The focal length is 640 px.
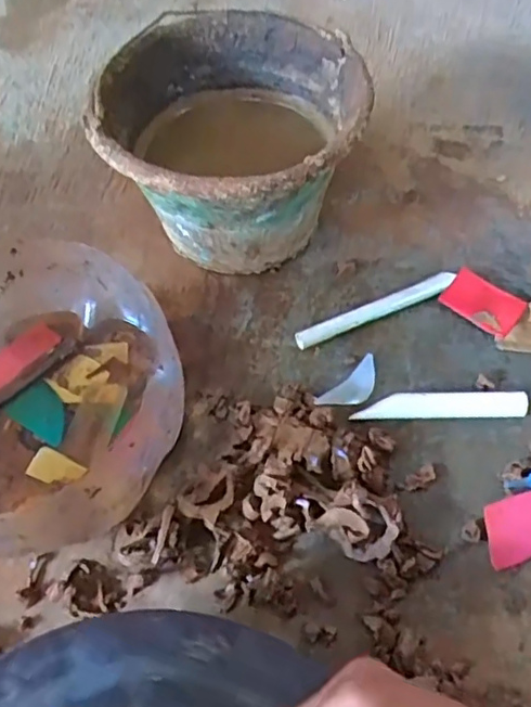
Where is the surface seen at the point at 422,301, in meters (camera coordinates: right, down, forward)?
(0.153, -0.050, 0.627)

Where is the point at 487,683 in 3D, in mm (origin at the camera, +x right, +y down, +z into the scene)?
(154, 228, 451)

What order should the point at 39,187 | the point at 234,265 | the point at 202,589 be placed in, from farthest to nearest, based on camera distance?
the point at 39,187, the point at 234,265, the point at 202,589

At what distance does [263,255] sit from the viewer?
643 millimetres

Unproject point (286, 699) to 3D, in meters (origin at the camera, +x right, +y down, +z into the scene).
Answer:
(0.012, 0.198, 0.374)

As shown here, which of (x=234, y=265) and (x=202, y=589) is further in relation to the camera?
(x=234, y=265)

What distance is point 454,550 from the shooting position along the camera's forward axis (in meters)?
0.503

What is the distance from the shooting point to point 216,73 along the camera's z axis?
2.227 ft

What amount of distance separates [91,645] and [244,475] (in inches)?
7.49

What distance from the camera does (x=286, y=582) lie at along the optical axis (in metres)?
0.497

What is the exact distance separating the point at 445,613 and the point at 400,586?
0.038 meters

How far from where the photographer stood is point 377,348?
1.986ft

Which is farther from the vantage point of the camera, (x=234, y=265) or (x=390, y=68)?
(x=390, y=68)

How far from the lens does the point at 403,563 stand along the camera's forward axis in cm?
48.9

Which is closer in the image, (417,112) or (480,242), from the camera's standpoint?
(480,242)

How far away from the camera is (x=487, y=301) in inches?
23.73

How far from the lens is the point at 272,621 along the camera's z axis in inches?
19.19

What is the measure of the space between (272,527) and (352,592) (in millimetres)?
77

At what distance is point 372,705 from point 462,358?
15.17 inches

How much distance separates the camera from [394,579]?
0.486 m

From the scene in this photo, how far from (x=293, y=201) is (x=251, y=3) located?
24.82 inches

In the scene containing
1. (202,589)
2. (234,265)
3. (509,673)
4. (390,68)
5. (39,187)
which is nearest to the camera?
(509,673)

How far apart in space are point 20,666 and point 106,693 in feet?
0.191
